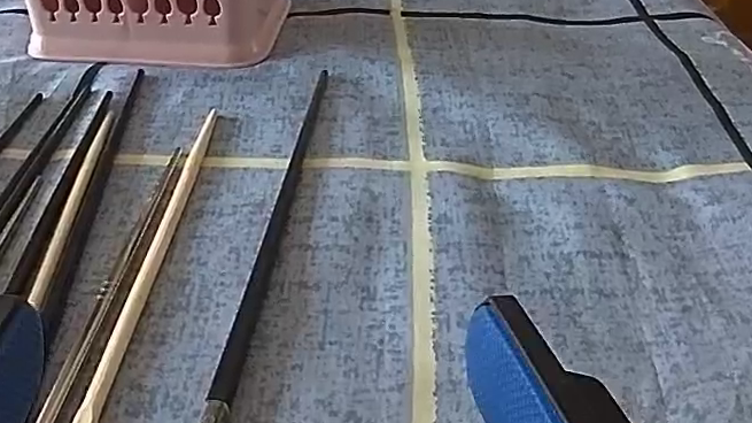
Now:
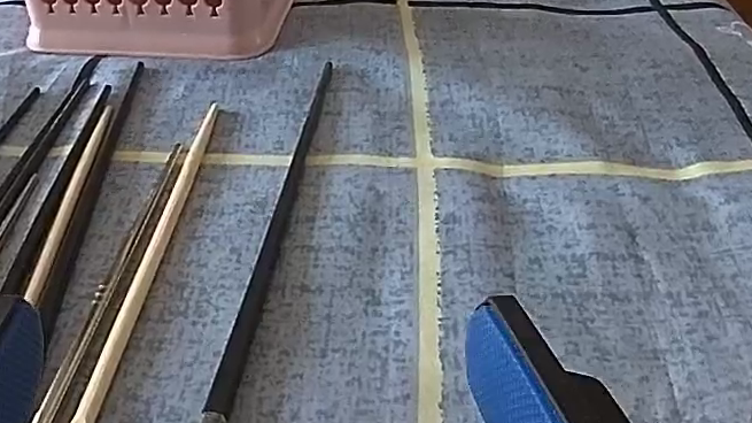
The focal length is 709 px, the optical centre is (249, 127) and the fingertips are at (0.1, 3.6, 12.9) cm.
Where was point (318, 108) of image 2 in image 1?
[313, 114]
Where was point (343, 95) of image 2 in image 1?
[338, 102]
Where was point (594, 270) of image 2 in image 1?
[581, 268]
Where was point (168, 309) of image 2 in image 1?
[170, 305]
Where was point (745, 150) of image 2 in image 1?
[729, 153]
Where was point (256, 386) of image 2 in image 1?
[257, 377]
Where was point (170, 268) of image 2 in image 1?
[172, 266]
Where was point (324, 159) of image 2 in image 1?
[320, 162]
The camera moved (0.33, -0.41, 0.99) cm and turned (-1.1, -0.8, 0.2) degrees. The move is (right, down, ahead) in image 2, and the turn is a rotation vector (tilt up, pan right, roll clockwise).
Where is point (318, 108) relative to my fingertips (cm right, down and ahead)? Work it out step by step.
Same point in image 1: (313, 114)
Lens distortion: small
Corrected for the turn = (313, 114) rotated by (1.1, 0.8, -0.2) degrees = (323, 100)
Shift in y = 100 - 108 = -8 px, too small to triangulate
Estimated depth ≈ 31.6 cm
Right of the camera = (x - centre x) * depth / focal length = (318 - 249) * 31.6 / 709 = 3.1 cm
Down from the camera = (y - centre y) * depth / focal length = (108 - 127) * 31.6 / 709 = -0.8 cm
From the fingertips = (right, down, depth) - fingertips = (3.1, -0.8, 31.6) - (0.1, 3.6, 12.9) = (3.0, -4.4, 18.7) cm
If I closed now, would that point be between the fingertips? no
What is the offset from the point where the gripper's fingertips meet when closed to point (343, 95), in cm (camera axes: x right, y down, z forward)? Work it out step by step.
Same point in image 1: (338, 102)
Lens distortion: small
Corrected for the turn = (338, 102) rotated by (1.1, 0.8, -0.2) degrees = (348, 88)
Shift in y = 88 - 95 = -7 px, too small to triangulate
Estimated depth ≈ 32.6 cm
Right of the camera = (x - centre x) * depth / focal length = (343 - 249) * 32.6 / 709 = 4.3 cm
Down from the camera = (y - centre y) * depth / focal length = (95 - 127) * 32.6 / 709 = -1.5 cm
From the fingertips = (right, down, depth) - fingertips = (4.3, -1.5, 32.6) - (0.1, 3.6, 12.9) = (4.2, -5.1, 19.7) cm
If I closed now, would that point be between the fingertips? no
